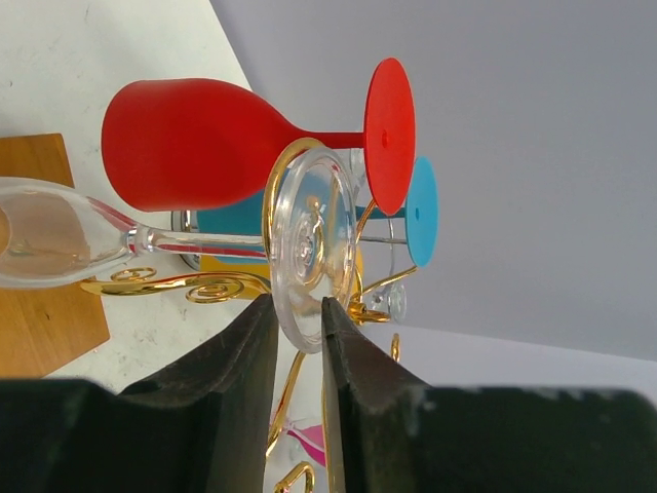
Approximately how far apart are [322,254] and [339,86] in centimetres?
56.1

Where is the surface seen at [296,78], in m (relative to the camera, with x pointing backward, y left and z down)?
(-0.675, 0.050, -0.255)

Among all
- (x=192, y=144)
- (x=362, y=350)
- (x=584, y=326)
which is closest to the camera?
(x=362, y=350)

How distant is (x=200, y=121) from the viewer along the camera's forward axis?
0.242 meters

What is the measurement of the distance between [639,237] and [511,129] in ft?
0.962

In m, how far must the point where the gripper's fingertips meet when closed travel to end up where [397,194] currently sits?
0.106

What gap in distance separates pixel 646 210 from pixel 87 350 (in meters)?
0.771

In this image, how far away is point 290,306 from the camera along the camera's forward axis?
14.0cm

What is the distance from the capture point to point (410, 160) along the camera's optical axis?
0.816 ft

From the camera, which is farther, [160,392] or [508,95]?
[508,95]

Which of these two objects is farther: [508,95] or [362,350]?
[508,95]

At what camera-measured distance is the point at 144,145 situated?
24.9 cm

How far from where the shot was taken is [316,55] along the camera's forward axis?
63.2 centimetres

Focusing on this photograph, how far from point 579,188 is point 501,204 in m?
0.118

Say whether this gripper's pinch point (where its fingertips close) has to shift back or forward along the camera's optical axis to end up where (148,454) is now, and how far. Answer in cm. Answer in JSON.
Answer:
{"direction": "back", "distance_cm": 10.7}

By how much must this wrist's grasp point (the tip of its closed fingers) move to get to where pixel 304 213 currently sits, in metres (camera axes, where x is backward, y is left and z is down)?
(0.001, -0.002, -0.030)

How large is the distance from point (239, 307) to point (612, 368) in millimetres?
848

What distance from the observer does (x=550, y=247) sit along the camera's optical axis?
2.614 ft

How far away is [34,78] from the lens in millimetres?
393

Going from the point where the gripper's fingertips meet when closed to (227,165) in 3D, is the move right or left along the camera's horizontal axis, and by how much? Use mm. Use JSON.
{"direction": "left", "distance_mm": 47}

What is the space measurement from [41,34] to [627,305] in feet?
3.301

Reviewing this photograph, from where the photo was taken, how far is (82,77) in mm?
437

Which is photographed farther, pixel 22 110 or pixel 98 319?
pixel 98 319

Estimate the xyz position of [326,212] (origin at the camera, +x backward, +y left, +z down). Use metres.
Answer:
(-0.158, 0.001, -0.012)

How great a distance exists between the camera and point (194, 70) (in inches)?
22.85

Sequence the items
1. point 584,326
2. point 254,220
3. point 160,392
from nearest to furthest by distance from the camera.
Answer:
point 160,392 < point 254,220 < point 584,326

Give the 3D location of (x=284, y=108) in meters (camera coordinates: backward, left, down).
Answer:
(-0.729, 0.072, -0.226)
